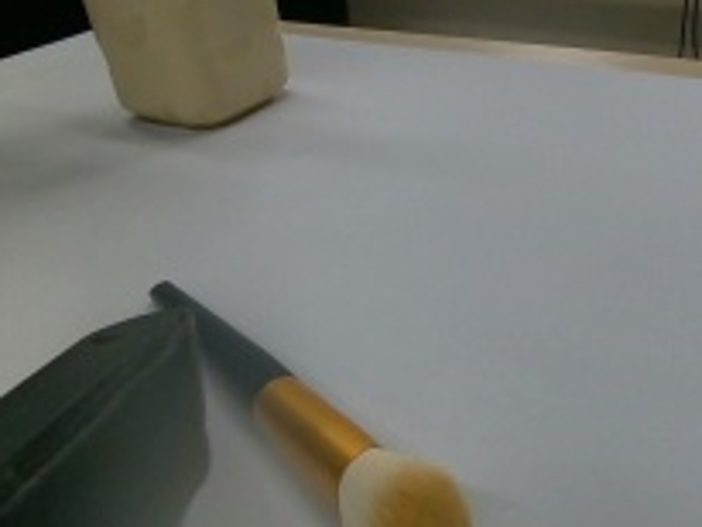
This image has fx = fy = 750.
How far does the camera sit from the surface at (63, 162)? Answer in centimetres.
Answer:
42.9 centimetres
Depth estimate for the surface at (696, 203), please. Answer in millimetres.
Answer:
290 millimetres
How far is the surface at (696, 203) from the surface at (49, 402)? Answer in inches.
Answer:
10.9 inches
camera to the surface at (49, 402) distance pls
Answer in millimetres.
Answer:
73 millimetres
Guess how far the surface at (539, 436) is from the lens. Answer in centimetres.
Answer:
19.8 centimetres
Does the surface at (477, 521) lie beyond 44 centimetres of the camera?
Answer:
no
